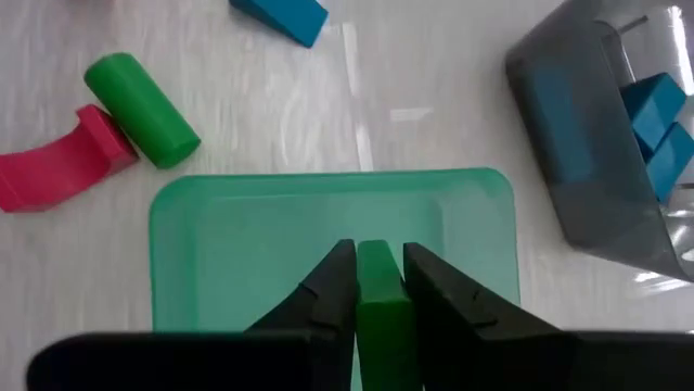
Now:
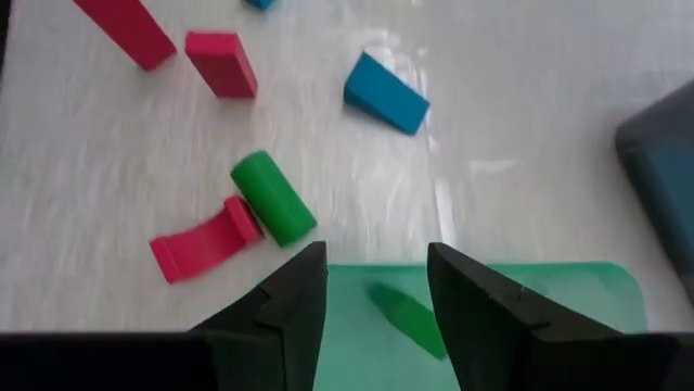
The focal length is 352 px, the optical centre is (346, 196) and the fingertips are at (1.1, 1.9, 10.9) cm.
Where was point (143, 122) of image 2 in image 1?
out of view
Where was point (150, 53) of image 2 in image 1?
out of view
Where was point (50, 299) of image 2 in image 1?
out of view
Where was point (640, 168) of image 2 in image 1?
[526, 90]
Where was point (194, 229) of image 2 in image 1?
[40, 148]
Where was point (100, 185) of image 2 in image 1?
out of view
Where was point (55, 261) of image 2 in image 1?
out of view
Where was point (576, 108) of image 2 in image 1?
[472, 28]
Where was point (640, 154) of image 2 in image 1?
[527, 76]
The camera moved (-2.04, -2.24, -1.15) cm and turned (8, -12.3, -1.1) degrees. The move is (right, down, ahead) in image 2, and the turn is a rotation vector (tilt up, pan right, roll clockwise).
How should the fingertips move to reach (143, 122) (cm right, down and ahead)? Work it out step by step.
In image 1: out of view, so can't triangulate
Estimated depth: about 26.6 cm
Right of the camera: about -15.5 cm
Down from the camera: about -5.7 cm
From the fingertips = (right, down, depth) - fingertips = (-15.5, -5.7, 26.6) - (1.1, 1.9, 10.9) = (-16.6, -7.6, 15.7) cm
If I closed now, would that point be between the fingertips? no
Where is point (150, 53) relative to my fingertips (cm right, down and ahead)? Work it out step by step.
In image 1: out of view, so can't triangulate
Estimated depth: about 25.7 cm
Right of the camera: about -14.5 cm
Down from the camera: about -10.5 cm
From the fingertips = (right, down, depth) - fingertips = (-14.5, -10.5, 25.7) - (1.1, 1.9, 10.9) = (-15.6, -12.4, 14.8) cm
If I closed now, would that point be between the fingertips? no
